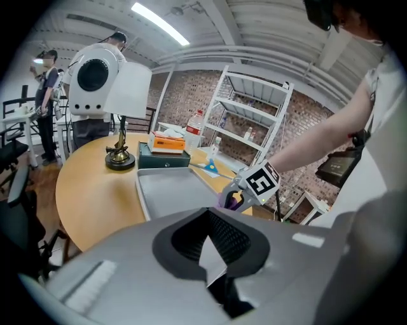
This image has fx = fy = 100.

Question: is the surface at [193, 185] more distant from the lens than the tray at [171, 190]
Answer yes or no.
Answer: yes

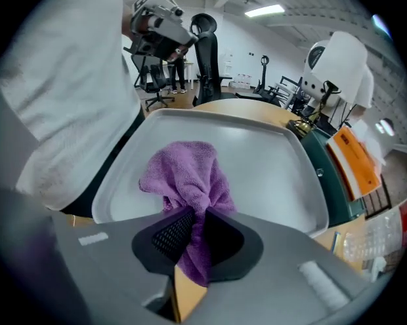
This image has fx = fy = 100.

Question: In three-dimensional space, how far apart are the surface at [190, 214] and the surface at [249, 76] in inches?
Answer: 156.3 inches

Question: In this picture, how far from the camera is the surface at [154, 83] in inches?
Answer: 47.9 inches

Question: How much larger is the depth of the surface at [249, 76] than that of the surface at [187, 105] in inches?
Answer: 26.7 inches

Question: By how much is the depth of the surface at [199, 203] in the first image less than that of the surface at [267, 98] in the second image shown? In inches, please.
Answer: 42.2 inches

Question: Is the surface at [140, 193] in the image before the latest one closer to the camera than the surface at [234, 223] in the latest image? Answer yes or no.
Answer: no

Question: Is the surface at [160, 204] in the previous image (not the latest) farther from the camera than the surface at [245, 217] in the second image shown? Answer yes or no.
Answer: yes

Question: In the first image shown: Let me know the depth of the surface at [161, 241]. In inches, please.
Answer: 1.9 inches

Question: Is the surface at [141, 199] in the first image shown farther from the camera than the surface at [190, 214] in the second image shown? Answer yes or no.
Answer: yes

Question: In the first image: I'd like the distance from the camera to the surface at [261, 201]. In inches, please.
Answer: 7.6 inches

